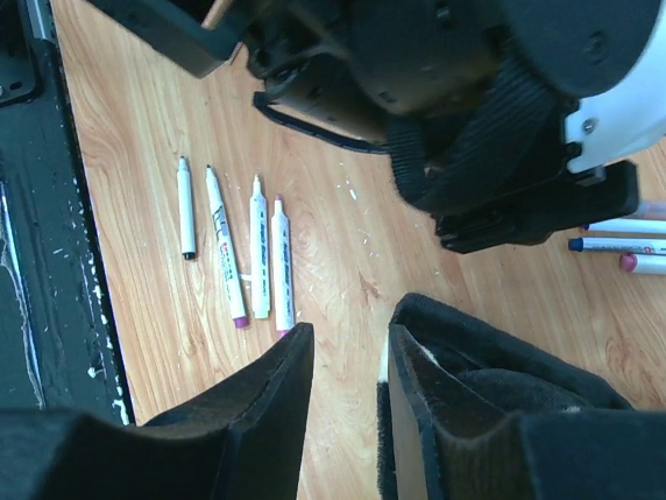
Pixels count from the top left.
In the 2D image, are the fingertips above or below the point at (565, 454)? above
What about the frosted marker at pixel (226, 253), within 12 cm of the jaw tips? no
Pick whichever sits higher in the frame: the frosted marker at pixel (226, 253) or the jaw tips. the frosted marker at pixel (226, 253)
